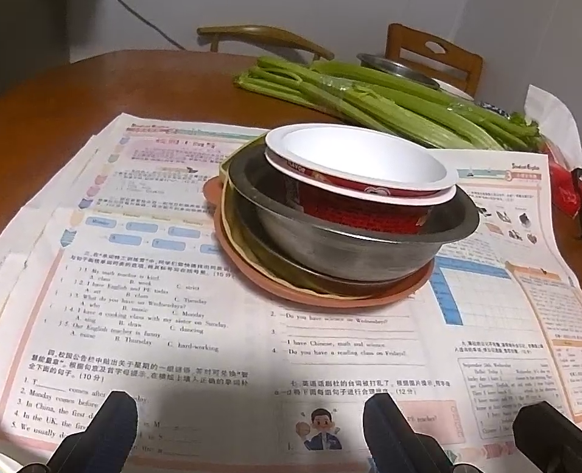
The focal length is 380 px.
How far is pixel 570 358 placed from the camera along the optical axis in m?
0.254

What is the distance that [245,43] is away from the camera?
4.286 ft

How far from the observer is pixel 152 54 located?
648mm

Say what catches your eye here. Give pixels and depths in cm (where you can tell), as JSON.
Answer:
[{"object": "red-and-white paper bowl", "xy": [357, 167]}, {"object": "terracotta plate", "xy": [382, 299], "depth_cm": 21.9}, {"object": "steel dish", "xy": [389, 64]}, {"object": "steel bowl", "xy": [346, 241], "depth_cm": 17.2}]

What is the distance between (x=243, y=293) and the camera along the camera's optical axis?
0.747 ft

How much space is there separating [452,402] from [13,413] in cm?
24.6

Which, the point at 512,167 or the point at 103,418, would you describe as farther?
the point at 512,167

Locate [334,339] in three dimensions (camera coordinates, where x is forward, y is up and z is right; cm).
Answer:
(21.6, -6.0, 2.6)

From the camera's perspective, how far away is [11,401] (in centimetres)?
13.5

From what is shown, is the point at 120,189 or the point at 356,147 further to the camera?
the point at 120,189

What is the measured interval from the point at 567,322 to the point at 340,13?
139.2 centimetres

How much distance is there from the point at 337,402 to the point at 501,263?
0.245 meters

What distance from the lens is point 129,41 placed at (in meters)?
1.209

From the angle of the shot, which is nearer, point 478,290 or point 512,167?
point 478,290

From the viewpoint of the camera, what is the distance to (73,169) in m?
0.296

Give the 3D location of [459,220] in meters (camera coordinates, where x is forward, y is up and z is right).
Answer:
(0.190, 0.011, 0.092)

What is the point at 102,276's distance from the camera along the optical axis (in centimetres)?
21.1

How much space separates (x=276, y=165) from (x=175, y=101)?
33.5 cm
